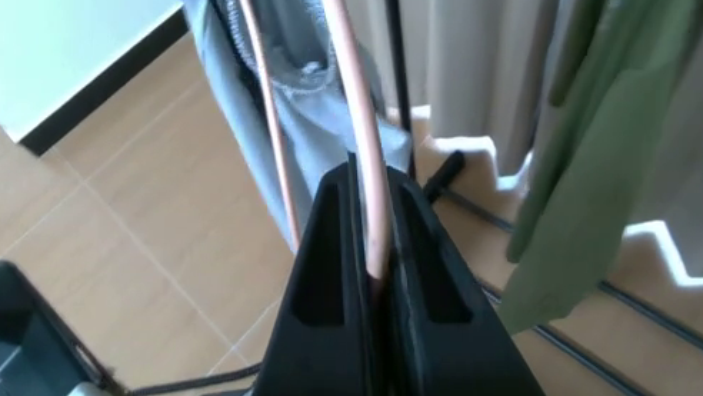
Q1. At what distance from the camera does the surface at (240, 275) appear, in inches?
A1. 46.5 in

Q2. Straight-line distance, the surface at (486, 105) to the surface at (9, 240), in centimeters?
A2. 148.1 cm

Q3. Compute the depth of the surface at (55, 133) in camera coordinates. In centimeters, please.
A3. 159.2 cm

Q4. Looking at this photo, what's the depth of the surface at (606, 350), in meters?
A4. 0.912 m

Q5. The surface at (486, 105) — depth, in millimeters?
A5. 1020 mm

